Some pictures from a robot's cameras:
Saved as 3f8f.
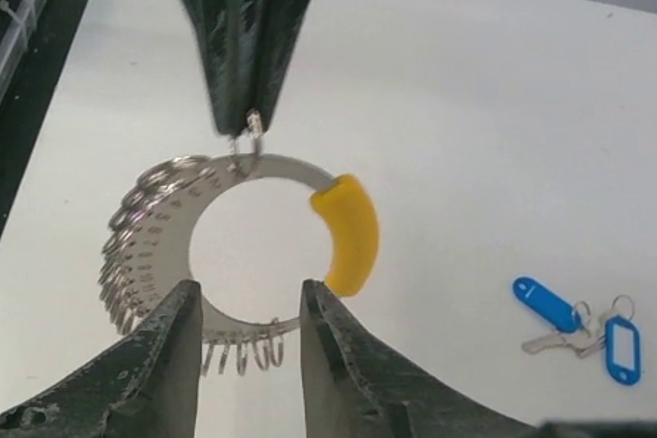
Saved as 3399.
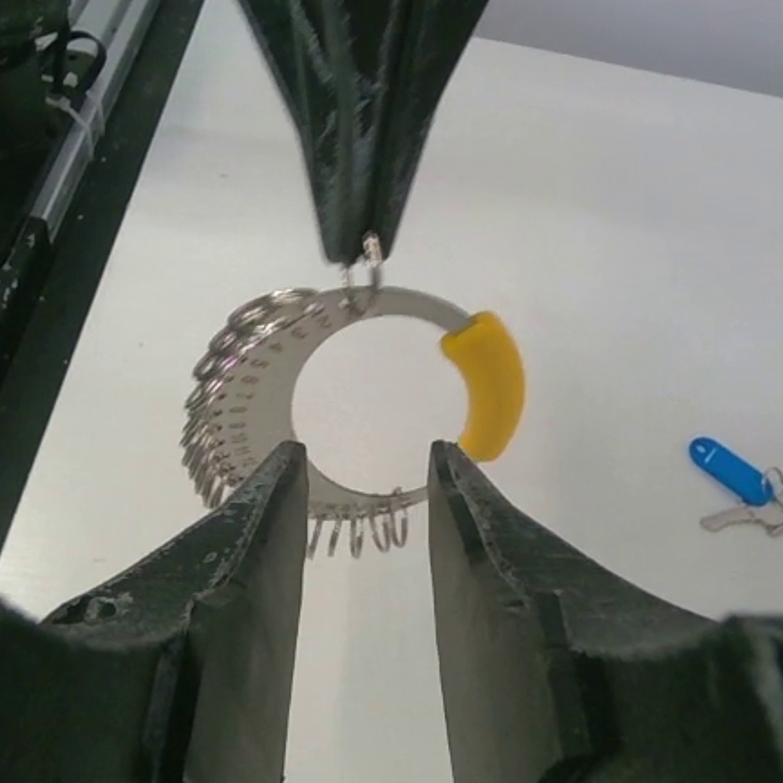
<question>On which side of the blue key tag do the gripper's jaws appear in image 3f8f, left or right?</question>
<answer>left</answer>
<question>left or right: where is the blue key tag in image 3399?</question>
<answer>right</answer>
